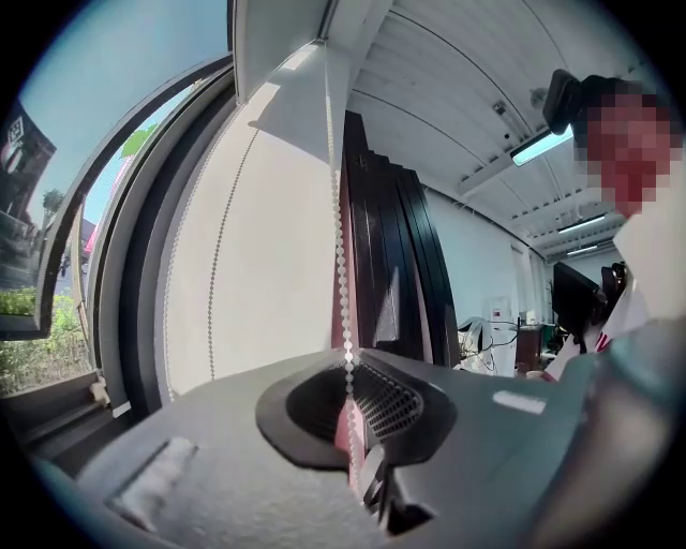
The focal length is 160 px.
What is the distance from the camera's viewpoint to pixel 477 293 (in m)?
1.800

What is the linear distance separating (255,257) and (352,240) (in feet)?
0.554

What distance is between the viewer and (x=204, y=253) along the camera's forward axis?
17.8 centimetres

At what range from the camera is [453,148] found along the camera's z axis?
1.327 m

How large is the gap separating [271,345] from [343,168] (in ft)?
1.205

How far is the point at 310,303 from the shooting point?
216 mm

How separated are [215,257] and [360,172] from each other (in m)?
0.333

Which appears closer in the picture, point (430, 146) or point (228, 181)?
point (228, 181)

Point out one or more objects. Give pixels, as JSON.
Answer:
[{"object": "bead chain", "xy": [340, 257]}]

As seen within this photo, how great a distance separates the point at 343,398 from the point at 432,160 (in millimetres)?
2298

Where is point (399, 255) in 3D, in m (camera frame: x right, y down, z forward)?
(0.161, -0.045, 0.456)

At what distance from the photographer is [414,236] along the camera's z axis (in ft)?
1.597

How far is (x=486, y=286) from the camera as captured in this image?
1893 millimetres

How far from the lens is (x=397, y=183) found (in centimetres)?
52.3

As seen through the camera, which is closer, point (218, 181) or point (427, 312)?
point (218, 181)

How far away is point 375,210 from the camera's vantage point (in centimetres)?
32.7

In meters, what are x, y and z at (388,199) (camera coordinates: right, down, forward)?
(0.145, -0.231, 0.490)

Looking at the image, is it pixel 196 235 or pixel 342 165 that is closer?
pixel 196 235
